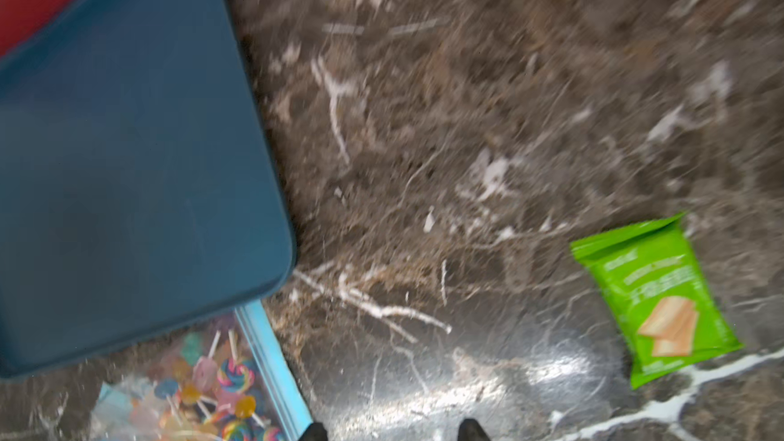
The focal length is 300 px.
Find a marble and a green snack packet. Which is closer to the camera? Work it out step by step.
Marble: pixel (479, 129), depth ≈ 18.5 cm
Green snack packet: pixel (640, 260), depth ≈ 15.5 cm
Comparison: 15.5 < 18.5
Closer to the camera: green snack packet
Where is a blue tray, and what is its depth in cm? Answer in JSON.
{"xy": [128, 230], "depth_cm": 25.5}
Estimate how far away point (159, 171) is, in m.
0.24
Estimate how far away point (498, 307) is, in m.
0.19
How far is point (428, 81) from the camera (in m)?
0.19
